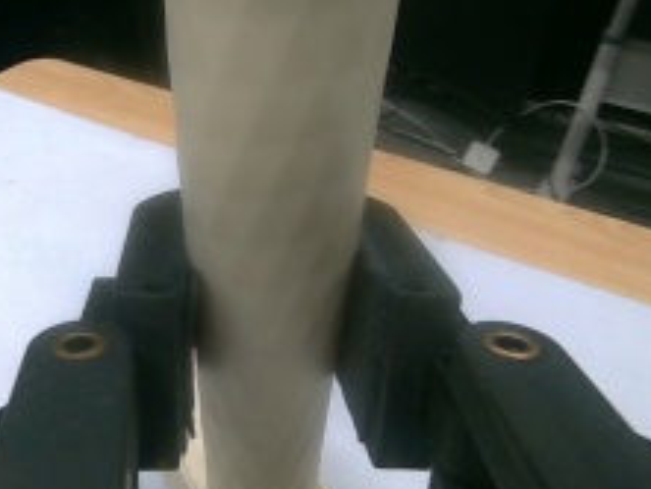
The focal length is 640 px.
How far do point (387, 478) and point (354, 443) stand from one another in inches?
0.66

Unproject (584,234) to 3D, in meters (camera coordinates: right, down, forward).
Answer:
(0.143, -0.006, 0.394)

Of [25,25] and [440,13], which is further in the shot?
[440,13]

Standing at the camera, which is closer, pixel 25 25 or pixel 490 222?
pixel 490 222

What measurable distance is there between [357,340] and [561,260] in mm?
306

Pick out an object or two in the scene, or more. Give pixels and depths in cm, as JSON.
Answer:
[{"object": "pale brush handle", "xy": [269, 169], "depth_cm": 7.1}]

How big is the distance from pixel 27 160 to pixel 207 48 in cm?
35.3

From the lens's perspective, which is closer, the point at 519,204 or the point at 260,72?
the point at 260,72

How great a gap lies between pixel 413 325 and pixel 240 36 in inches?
1.56

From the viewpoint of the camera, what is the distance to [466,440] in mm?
75

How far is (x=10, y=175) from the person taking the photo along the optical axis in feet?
1.170

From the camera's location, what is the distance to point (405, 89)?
1952 mm

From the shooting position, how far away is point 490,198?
1.362 feet

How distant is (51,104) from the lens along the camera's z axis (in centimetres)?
46.8

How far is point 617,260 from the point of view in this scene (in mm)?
376

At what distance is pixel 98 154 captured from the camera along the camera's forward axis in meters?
0.383

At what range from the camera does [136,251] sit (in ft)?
0.273

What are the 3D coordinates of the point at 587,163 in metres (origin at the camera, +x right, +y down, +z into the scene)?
(0.582, -0.186, 1.577)
